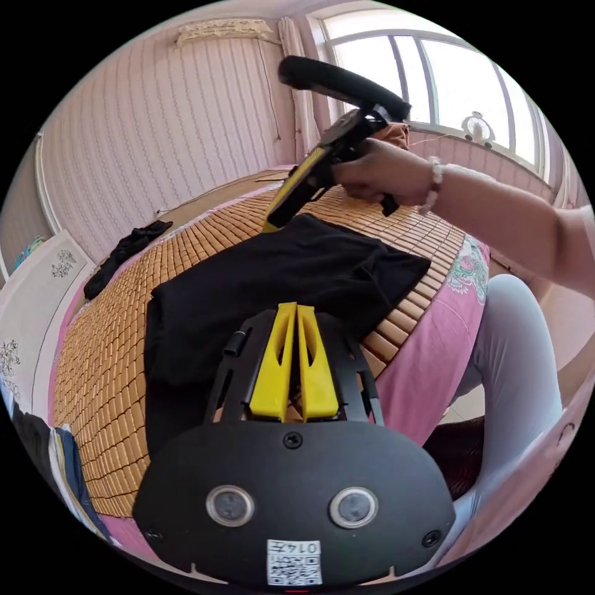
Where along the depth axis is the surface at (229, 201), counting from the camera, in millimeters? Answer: About 847 mm
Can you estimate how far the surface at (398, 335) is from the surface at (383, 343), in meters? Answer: About 0.025 m
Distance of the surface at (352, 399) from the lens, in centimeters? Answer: About 6.3 cm
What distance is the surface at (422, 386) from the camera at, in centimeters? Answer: About 16.0 cm
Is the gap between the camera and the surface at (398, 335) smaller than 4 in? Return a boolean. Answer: False
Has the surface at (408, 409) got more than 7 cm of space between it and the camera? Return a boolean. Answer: True
